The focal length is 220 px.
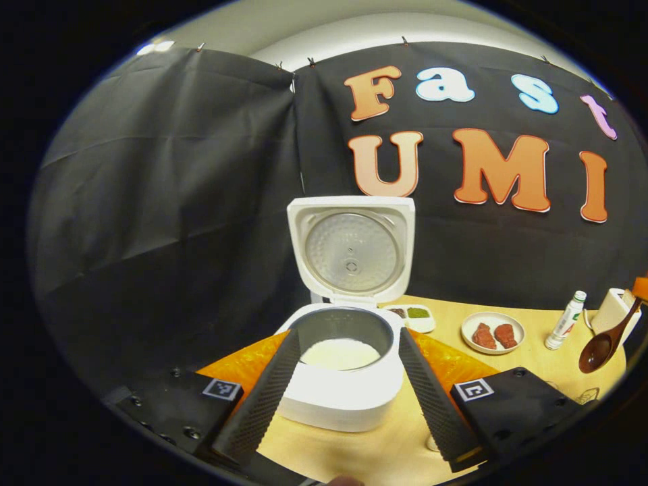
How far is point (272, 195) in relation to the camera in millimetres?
968

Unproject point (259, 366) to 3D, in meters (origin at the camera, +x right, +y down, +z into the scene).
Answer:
(-0.036, 0.073, 0.093)

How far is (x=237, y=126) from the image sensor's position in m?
0.74

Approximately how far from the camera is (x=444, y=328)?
51.4 cm

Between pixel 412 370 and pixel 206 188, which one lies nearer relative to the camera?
pixel 412 370

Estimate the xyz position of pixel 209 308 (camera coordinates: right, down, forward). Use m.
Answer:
(-0.448, 0.282, 0.715)

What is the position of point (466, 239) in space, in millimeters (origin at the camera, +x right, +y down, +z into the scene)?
(481, -14, 616)

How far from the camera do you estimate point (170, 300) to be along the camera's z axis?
57.0cm

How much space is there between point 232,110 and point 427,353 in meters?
1.05

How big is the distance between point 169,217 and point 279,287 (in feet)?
2.18

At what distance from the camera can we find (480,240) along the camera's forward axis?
583 mm

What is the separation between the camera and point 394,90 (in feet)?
2.06

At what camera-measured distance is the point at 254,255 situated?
2.974 ft

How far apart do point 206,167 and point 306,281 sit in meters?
0.59

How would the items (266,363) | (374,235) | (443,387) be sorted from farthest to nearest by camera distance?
(374,235), (266,363), (443,387)

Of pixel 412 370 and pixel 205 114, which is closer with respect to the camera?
pixel 412 370

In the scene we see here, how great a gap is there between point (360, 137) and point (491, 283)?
0.83 metres

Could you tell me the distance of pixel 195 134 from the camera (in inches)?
23.13

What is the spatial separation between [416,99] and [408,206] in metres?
0.64

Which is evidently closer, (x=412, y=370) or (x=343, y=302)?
(x=412, y=370)

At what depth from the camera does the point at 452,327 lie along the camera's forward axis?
51.2cm

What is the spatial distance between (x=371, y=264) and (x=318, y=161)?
816mm

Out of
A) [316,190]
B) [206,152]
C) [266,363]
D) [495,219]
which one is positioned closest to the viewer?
[266,363]
